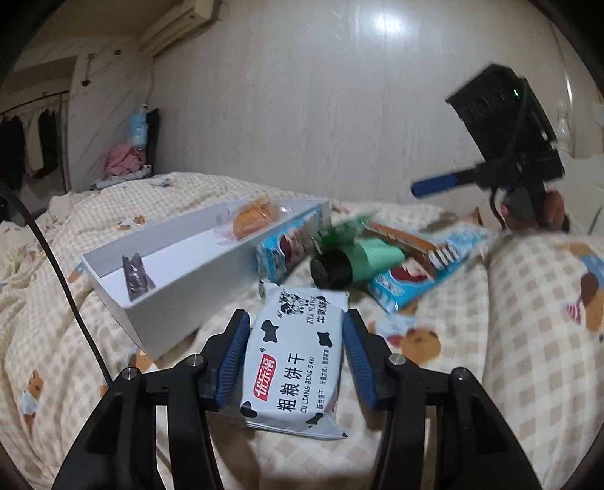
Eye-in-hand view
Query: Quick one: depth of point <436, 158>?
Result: 64.6 cm.
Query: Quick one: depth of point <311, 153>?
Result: 86.4 cm.
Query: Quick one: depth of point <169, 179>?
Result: 55.9 cm.
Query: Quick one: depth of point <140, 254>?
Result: 25.8 cm.
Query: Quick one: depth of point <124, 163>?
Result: 115.2 cm.
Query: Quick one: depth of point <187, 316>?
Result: 12.5 cm.
